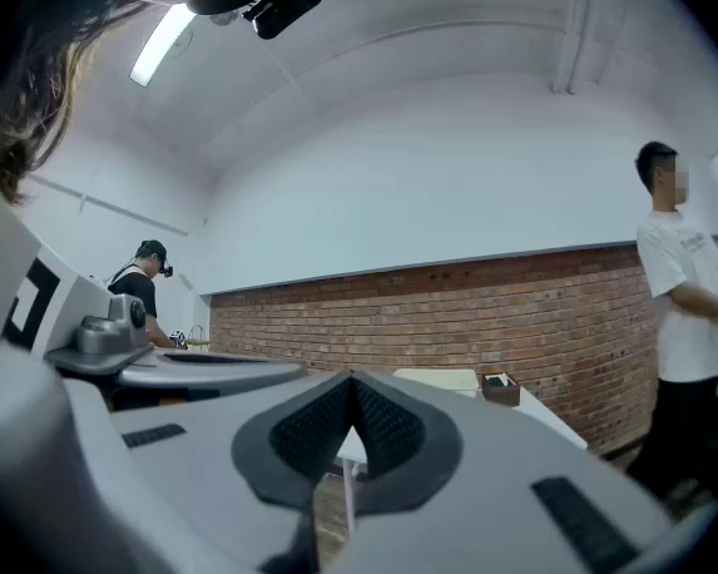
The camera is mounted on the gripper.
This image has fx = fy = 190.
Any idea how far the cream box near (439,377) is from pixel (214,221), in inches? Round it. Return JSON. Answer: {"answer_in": 101}
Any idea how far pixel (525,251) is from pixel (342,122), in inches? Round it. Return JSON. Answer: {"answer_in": 64}
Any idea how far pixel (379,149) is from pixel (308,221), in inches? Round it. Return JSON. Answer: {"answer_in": 27}
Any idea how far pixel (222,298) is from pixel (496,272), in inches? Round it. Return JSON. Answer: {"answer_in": 94}
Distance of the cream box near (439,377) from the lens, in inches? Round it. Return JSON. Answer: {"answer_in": 32}
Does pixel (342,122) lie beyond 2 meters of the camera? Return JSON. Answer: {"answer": false}
